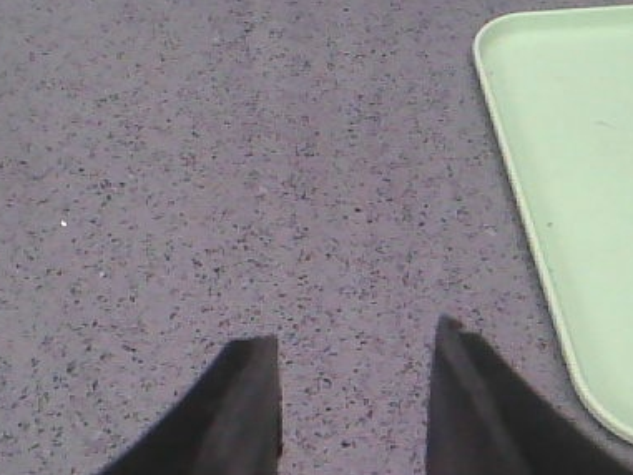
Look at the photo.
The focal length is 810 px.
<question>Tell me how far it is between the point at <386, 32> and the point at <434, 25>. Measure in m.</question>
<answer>0.029 meters</answer>
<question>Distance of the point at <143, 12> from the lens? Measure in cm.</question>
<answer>49.2 centimeters</answer>
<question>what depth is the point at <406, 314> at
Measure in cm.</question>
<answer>35.0 centimeters</answer>
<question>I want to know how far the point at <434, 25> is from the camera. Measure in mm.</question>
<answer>475 millimeters</answer>
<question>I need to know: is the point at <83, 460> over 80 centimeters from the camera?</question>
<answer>nope</answer>
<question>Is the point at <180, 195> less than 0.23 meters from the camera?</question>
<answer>nope</answer>
